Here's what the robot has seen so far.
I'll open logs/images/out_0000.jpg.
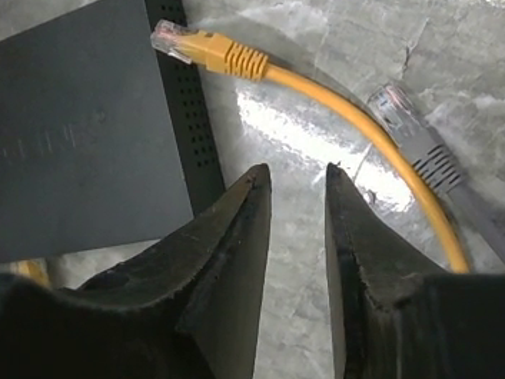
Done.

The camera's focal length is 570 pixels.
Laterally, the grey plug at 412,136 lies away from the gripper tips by 1.6in right.
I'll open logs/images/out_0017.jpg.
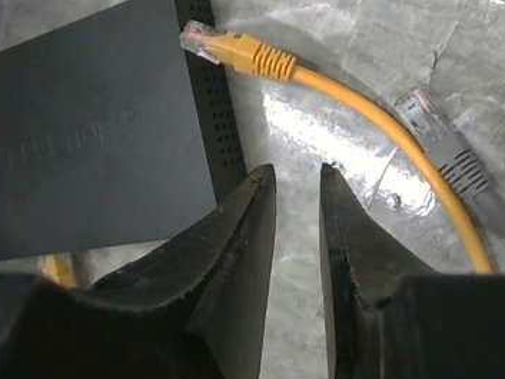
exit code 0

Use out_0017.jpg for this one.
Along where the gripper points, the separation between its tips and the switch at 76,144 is 2.5in.
